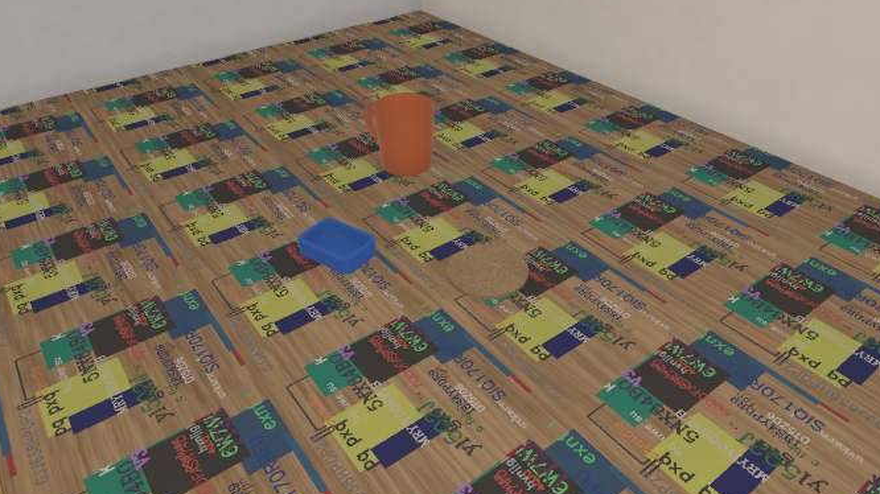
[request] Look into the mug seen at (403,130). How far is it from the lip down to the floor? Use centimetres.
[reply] 9 cm
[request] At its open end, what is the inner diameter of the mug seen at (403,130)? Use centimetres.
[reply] 8 cm
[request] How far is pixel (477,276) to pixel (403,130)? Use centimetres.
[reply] 26 cm
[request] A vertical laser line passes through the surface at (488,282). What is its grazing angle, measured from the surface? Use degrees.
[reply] 90 degrees
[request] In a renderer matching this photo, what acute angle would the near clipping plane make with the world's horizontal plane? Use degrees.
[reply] 53 degrees
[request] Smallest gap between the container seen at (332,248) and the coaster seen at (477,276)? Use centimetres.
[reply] 9 cm
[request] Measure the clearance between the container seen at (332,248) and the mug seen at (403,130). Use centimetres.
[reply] 15 cm
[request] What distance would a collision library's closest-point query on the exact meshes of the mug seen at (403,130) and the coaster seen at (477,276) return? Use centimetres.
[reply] 19 cm
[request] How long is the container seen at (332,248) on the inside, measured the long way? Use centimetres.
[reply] 7 cm
